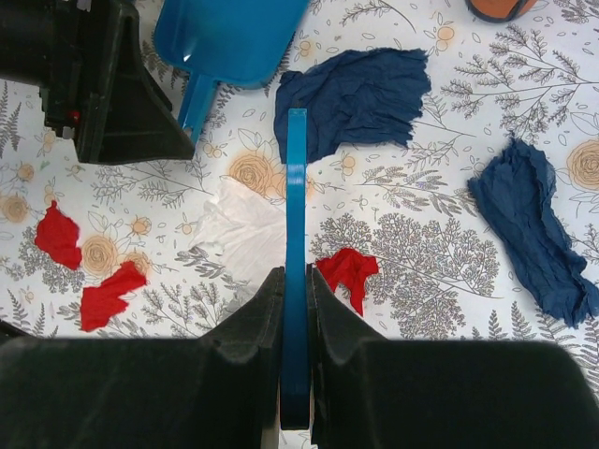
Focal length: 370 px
Give me the depth of pixel <252, 198>. (in cm)
33.0 centimetres.
Estimate the true distance between pixel <335, 229> and pixel <262, 45>. (in cm)
17.5 centimetres.
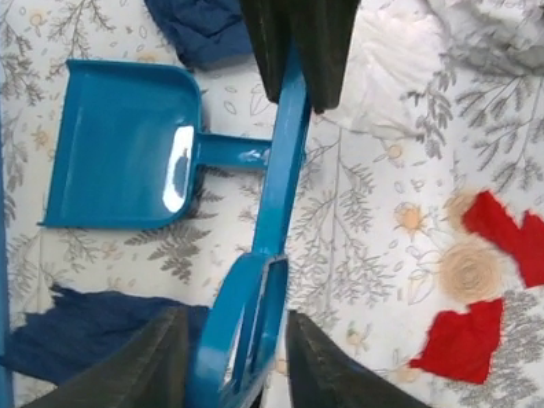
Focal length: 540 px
Give me the depth of pixel <32, 268>. (in cm)
37.8 centimetres.
Estimate the true distance between pixel <492, 187> and pixel <456, 151>. (in cm)
3.4 centimetres.
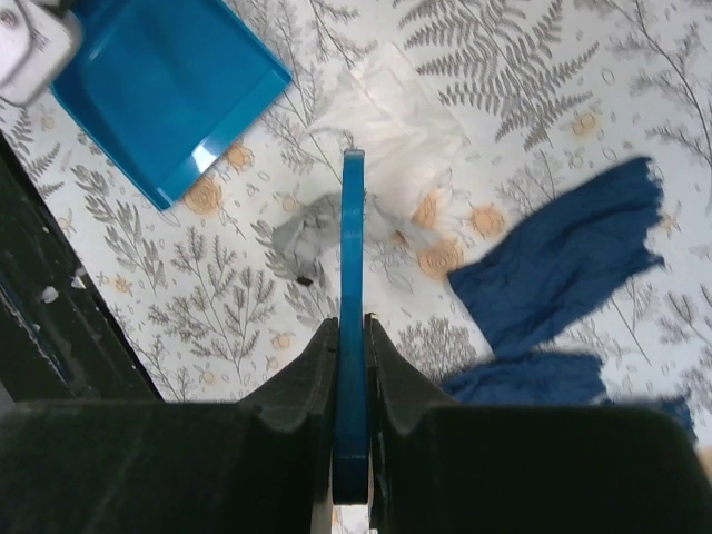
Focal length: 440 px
Give me the depth of pixel <249, 275>. (in cm)
31.4 centimetres.
Estimate the true distance between pixel <549, 22> and pixel <249, 275>. (in cm)
25.0 centimetres.
